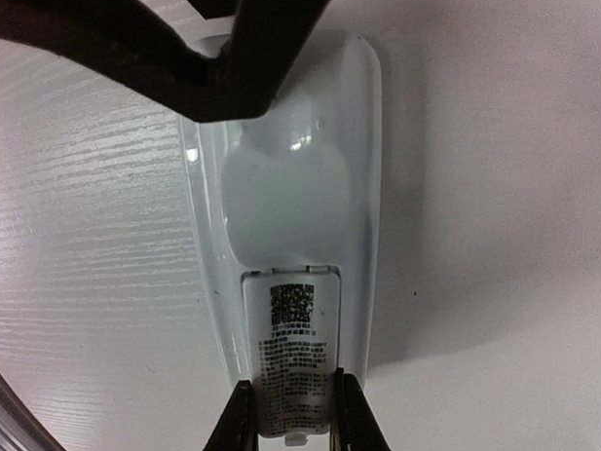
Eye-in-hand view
How far into the scene is point (450, 321), counting from the camera?
Answer: ~12.4 cm
please estimate depth for point (405, 359)
Answer: ~13.0 cm
When you look at this picture and think about how far things are from the camera, which would you say is nearer, point (568, 116) or point (499, 439)?
Answer: point (568, 116)
What's the camera depth reading for point (363, 388)?
Answer: ~12.7 cm
Report the depth value at point (358, 364).
Answer: ~11.7 cm
What's the z-distance of point (356, 149) from the camera?
Answer: ~8.1 cm
